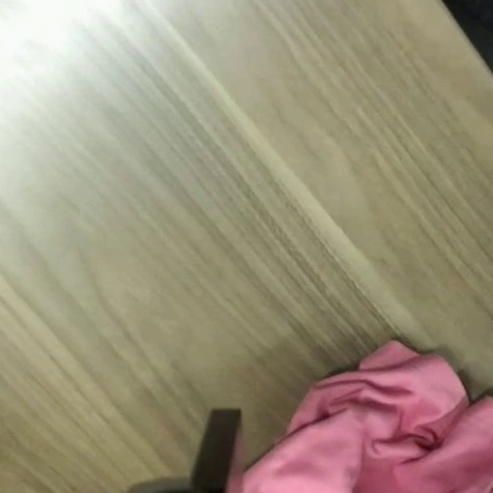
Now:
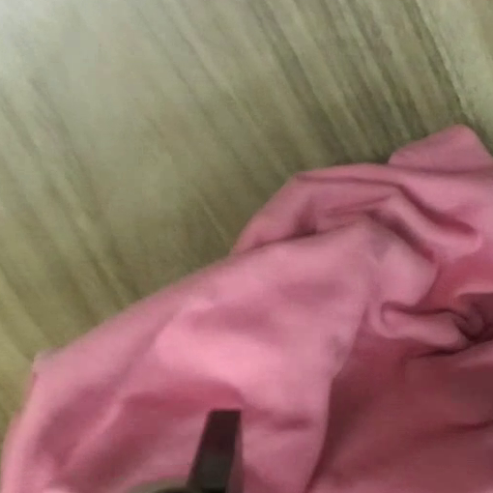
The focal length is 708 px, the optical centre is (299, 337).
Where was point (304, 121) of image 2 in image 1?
[311, 353]
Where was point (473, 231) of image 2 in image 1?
[412, 392]
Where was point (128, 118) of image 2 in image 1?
[220, 371]
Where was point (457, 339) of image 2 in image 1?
[418, 451]
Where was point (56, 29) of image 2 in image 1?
[180, 338]
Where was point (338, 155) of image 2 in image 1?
[333, 366]
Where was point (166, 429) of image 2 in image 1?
out of view
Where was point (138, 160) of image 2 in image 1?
[229, 391]
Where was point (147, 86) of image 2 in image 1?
[228, 354]
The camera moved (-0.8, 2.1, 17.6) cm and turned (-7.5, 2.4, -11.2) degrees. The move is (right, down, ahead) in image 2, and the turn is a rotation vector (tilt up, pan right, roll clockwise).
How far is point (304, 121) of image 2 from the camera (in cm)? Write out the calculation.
In image 1: (311, 353)
Lens distortion: small
Without the rotation = (311, 353) rotated by (7.5, -2.4, 11.2) degrees = (287, 260)
Disparity in y = 260 - 121 = 139 px
Pixels from centre = 260 - 337 = -77 px
Depth = (focal length * move down - pixels from centre * move ahead) / disparity = (708 * 2.1 - (-77) * 17.6) / 139 = (1486.8 - (-1355.2)) / 139 = 2842 / 139 = 20.4 cm
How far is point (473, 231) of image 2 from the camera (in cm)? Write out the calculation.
In image 1: (412, 392)
Lens distortion: small
Without the rotation = (412, 392) rotated by (7.5, -2.4, 11.2) degrees = (378, 318)
Disparity in x = 378 - 473 = -95 px
Pixels from centre = 378 - 299 = 79 px
Depth = (focal length * move right - pixels from centre * move ahead) / disparity = (708 * (-0.8) - 79 * 17.6) / (-95) = (-566.4 - 1390.4) / (-95) = -1956.8 / (-95) = 20.6 cm
